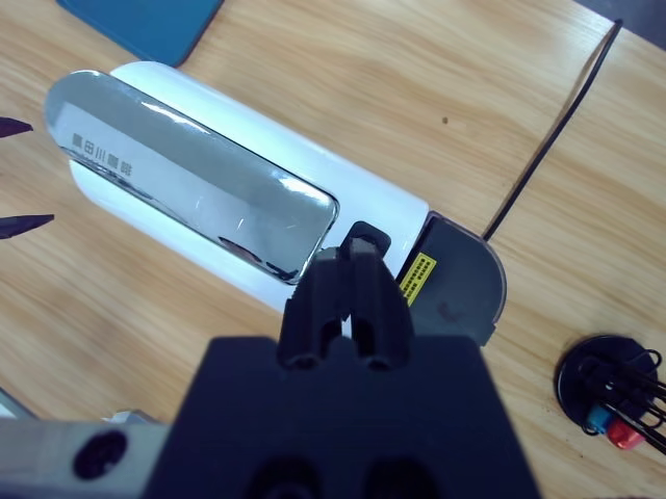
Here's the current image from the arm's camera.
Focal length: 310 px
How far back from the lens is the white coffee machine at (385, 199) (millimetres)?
158 millimetres.
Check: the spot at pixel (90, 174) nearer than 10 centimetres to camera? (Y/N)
N.
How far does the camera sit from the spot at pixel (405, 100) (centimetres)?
35.8 centimetres.
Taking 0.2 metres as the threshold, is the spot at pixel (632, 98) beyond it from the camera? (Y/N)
Y.
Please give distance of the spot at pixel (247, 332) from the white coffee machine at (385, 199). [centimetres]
29.6 centimetres.
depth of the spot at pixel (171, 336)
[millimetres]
400 millimetres.
